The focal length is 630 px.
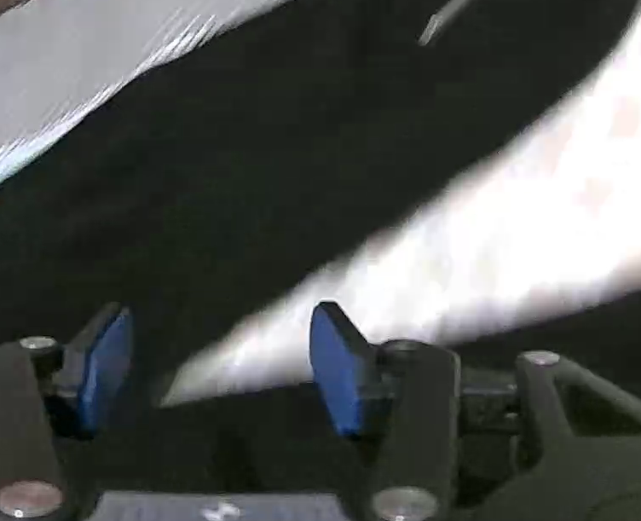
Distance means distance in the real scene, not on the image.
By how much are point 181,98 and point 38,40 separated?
23.8 cm

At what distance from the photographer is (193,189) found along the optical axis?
308 millimetres

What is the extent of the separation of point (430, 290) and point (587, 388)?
16.2 centimetres

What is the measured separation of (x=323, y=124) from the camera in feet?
1.01

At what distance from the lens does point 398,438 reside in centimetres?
7.4

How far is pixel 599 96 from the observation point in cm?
27.2

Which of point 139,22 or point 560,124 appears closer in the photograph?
point 560,124

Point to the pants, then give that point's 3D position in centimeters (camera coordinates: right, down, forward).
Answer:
(360, 130), at (1.9, -6.2, 30.1)

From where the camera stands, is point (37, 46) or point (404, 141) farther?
point (37, 46)

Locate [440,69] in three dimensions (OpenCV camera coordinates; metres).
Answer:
(0.062, -0.093, 0.308)

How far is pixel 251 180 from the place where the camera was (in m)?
0.30

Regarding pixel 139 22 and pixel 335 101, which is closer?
pixel 335 101

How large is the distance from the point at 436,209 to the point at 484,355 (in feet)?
0.23

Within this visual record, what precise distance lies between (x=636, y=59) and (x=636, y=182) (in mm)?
75

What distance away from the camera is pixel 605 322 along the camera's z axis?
0.702ft

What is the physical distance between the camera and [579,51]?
0.29m

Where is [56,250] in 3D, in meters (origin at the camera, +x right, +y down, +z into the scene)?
(-0.127, -0.003, 0.292)

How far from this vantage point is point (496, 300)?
0.773ft
